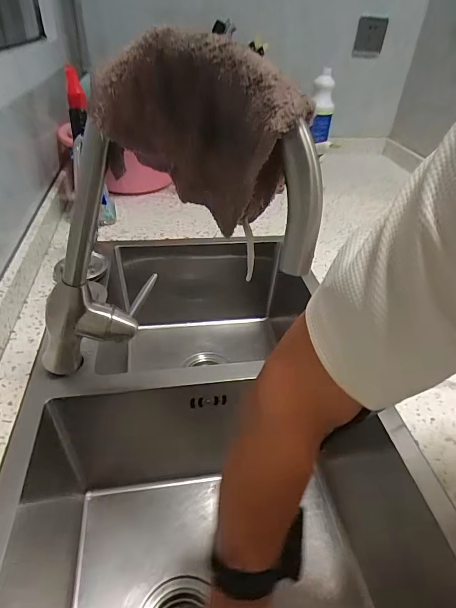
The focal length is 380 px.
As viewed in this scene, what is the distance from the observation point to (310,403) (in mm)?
283

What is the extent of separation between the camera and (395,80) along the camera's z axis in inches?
43.76

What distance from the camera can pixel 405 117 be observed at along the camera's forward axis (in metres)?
1.212

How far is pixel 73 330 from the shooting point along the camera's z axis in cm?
42.0

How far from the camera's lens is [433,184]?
0.190m

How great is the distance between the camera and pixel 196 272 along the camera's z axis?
3.474 feet

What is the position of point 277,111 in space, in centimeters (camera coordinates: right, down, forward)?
(2.9, -11.3, 22.0)

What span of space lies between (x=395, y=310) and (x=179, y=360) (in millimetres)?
590

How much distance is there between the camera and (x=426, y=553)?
0.541 meters

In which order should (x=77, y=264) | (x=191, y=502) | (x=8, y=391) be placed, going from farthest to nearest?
(x=191, y=502)
(x=8, y=391)
(x=77, y=264)

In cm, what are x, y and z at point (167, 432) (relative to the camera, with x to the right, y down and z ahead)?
(-9.8, 20.7, 60.8)

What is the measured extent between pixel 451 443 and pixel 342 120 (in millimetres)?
983

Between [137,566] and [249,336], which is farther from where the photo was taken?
[249,336]

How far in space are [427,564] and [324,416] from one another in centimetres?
43.4

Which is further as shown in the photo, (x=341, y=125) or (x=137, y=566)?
(x=341, y=125)

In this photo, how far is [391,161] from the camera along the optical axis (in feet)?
4.211

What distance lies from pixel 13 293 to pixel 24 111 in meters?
0.397

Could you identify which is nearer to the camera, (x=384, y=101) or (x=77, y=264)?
(x=77, y=264)

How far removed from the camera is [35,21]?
868 mm

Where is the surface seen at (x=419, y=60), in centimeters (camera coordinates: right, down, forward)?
(56.9, -72.2, 111.7)

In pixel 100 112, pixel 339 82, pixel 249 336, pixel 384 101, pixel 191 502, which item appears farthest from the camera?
pixel 384 101

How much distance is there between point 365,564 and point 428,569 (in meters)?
0.085

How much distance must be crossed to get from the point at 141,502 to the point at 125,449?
0.265ft
